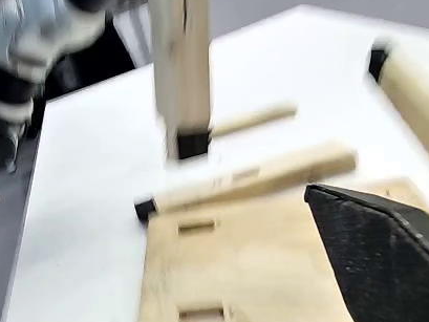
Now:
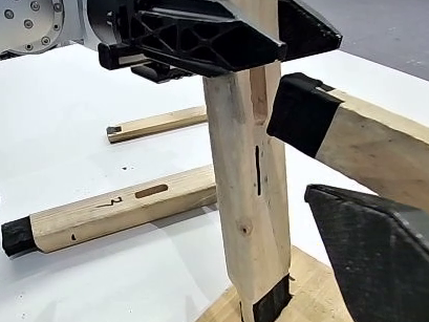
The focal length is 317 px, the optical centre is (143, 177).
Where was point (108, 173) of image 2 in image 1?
[208, 164]
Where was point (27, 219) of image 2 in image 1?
[149, 198]
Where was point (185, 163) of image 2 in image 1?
[273, 151]
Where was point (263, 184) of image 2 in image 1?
moved
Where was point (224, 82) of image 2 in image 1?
moved
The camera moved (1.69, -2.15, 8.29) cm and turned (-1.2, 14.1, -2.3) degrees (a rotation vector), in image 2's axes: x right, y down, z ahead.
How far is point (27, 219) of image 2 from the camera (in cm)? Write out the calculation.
Match in image 1: (149, 198)
Lens distortion: small
Corrected for the turn = (149, 198) rotated by (1.2, -14.1, 2.3) degrees = (69, 190)
Disparity in x = 69 − 27 = 42 px
Pixels from centre = 69 − 143 = -74 px
Depth = (focal length × move right − pixels from centre × move ahead) / disparity = (317 × 1.69 − (-74) × 8.29) / 42 = (535.73 − (-613.46)) / 42 = 1149.19 / 42 = 27.4 cm
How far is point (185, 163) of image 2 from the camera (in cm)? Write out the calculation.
Match in image 1: (273, 151)
Lens distortion: small
Corrected for the turn = (273, 151) rotated by (1.2, -14.1, 2.3) degrees = (190, 150)
Disparity in y = 150 − 163 = -13 px
Pixels from centre = 150 − 177 = -27 px
Depth = (focal length × move down − pixels from centre × move ahead) / disparity = (317 × (-2.15) − (-27) × 8.29) / (-13) = (-681.55 − (-223.83)) / (-13) = -457.72 / (-13) = 35.2 cm
